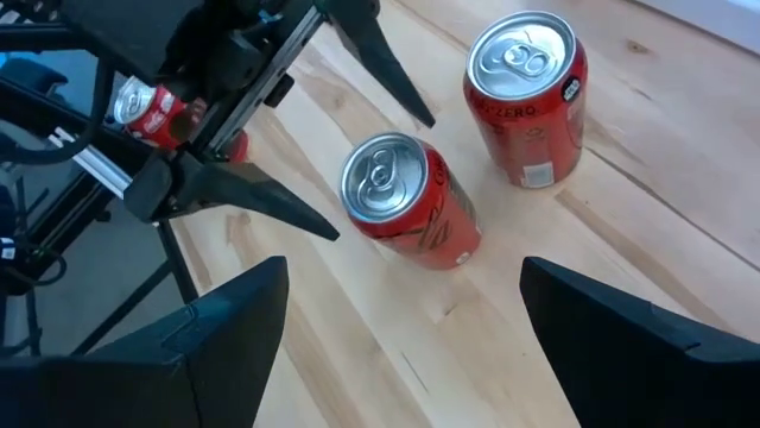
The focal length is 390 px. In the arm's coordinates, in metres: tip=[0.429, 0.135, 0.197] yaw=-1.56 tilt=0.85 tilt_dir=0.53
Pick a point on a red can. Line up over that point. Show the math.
Red can: at (407, 203)
Spot straight below the gripper: (530, 323)
Error right in the image ≈ -0.034 m
Error up in the image ≈ 0.053 m
Image right, in the arm's axes = (cos(yaw), sin(yaw)) = (cos(-1.56), sin(-1.56)) = (0.011, -1.000)
Image up, in the arm's axes = (-sin(yaw), cos(yaw)) = (1.000, 0.011)
Move = error right * image right + error up * image up = -0.034 * (0.011, -1.000) + 0.053 * (1.000, 0.011) = (0.053, 0.035) m
Target = tip + move = (0.429, 0.135) + (0.053, 0.035) = (0.482, 0.170) m
Distance to move = sqrt(0.053^2 + 0.035^2) = 0.064 m
Lined up to begin with (within 0.02 m)? 0.064 >= 0.02, so no
